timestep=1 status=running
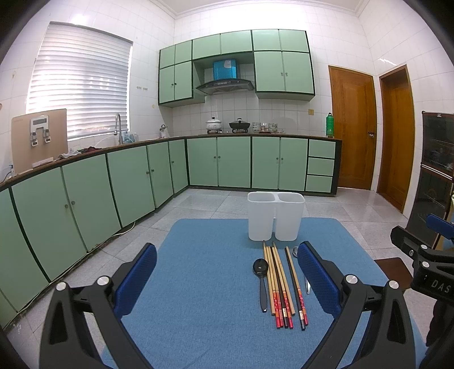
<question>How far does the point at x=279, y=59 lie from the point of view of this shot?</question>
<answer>It's roughly 1.74 m from the lens.</answer>
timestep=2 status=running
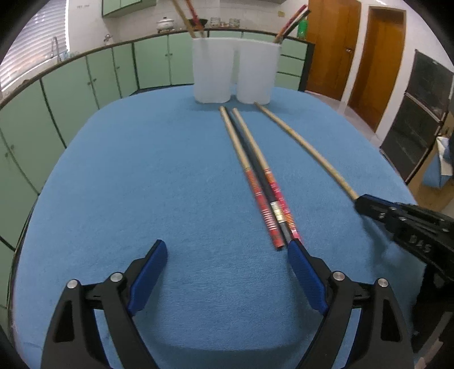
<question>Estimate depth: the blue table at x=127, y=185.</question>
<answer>0.15 m or so.</answer>
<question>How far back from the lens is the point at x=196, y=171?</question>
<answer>About 0.17 m.</answer>
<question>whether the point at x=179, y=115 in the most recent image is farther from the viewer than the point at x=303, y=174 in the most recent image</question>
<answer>yes</answer>
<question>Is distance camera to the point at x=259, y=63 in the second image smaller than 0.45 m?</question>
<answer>yes</answer>
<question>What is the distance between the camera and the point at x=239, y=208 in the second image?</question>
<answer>0.14 m from the camera.</answer>
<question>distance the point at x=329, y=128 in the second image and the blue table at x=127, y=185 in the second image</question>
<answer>Close to 0.32 m.</answer>
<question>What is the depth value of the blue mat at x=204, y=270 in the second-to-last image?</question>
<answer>Close to 0.37 m.</answer>
